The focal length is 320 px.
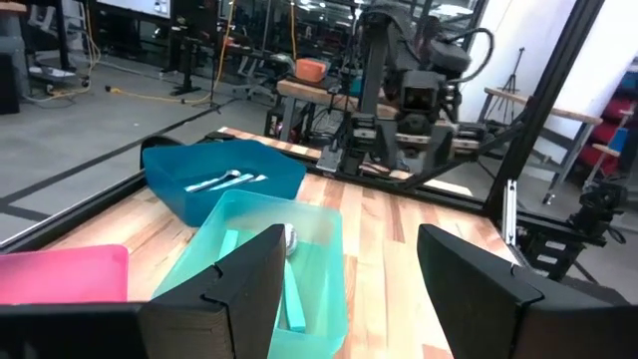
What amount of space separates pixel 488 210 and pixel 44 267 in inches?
32.28

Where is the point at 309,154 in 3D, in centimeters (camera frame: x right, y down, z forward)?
(-3.5, -7.9, 89.6)

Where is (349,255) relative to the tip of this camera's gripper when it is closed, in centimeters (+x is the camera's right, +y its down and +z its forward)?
(3.4, 10.0, 41.9)

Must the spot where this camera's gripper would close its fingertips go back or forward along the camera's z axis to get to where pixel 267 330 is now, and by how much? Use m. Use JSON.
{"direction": "back", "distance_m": 0.025}

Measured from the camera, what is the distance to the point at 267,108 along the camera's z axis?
4.403 meters

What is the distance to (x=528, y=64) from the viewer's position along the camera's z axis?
413.3cm

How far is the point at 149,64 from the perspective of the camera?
488.9 cm

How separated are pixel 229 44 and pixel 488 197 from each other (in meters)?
3.604

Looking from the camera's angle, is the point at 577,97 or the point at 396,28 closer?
the point at 396,28

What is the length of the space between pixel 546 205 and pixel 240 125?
3346 mm

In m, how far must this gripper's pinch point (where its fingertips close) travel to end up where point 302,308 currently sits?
0.325

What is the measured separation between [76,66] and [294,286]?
183.96 inches

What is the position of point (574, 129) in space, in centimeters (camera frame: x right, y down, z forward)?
(272.6, -57.9, 345.4)

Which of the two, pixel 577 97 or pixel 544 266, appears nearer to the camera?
pixel 544 266

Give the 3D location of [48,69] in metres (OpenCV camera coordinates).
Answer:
(-2.923, -1.210, 3.410)

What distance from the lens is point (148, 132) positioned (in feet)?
9.487

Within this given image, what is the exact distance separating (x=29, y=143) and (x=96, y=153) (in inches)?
17.47

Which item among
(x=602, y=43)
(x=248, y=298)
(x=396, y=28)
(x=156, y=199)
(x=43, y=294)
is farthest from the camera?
(x=602, y=43)

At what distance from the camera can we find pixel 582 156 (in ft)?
12.121

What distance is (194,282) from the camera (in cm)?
6.6

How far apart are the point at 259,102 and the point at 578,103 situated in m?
3.828

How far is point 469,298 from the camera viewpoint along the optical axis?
0.076 m

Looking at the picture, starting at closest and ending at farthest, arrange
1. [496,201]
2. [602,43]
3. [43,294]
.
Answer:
[43,294] → [496,201] → [602,43]

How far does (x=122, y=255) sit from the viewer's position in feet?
1.101

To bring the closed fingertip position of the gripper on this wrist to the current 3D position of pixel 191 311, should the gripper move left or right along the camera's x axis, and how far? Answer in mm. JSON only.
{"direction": "left", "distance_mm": 29}

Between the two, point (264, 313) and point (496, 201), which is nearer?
point (264, 313)

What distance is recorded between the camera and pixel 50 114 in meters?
2.808
